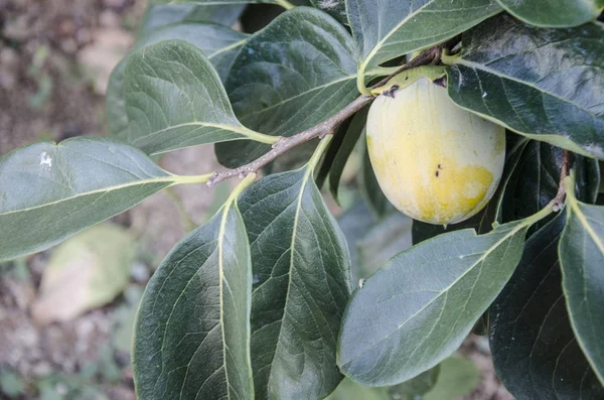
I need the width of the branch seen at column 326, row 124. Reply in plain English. It's about 0.2 inches across.
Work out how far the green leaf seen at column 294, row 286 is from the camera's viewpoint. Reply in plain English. 16.8 inches.
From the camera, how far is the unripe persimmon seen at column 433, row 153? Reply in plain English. 15.2 inches from the camera.
